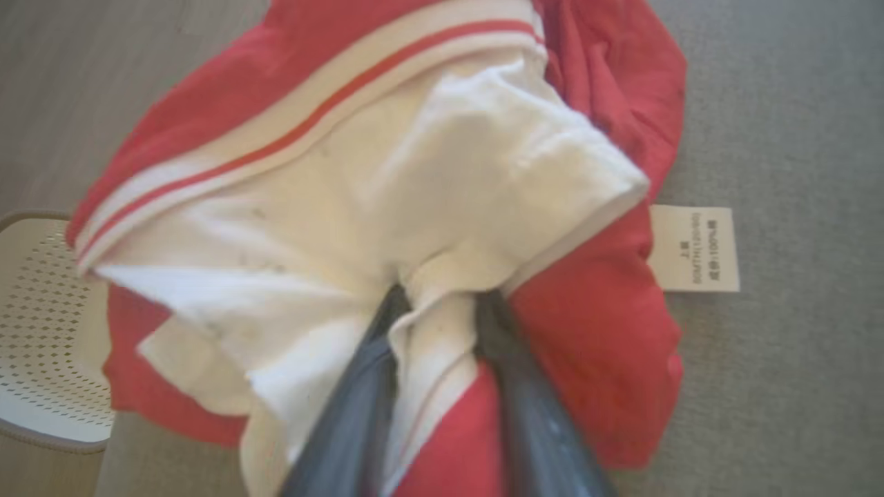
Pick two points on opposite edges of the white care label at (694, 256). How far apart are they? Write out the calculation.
Physical span ~ 2.6 cm
Endpoints: (694, 291), (695, 207)
Span in pixels = sqrt((695 - 694)**2 + (291 - 207)**2) = 84 px
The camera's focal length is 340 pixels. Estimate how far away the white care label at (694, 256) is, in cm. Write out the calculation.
Distance from the camera = focal length * physical span / span in pixels = 340 * 2.6 / 84 = 10.5 cm
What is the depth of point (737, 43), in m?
0.115
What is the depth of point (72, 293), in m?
0.450
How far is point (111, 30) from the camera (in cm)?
63.7
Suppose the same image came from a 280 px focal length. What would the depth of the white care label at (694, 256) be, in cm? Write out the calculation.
Distance from the camera = focal length * physical span / span in pixels = 280 * 2.6 / 84 = 8.7 cm
